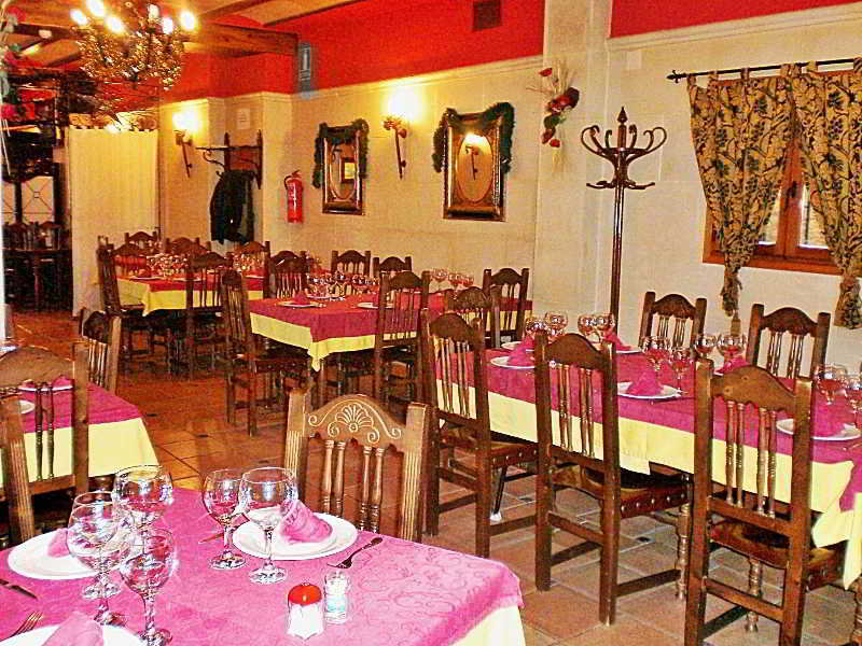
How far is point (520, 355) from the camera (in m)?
3.825
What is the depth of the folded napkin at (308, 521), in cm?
187.3
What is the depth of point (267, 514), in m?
1.623
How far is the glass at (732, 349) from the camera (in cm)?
361.5
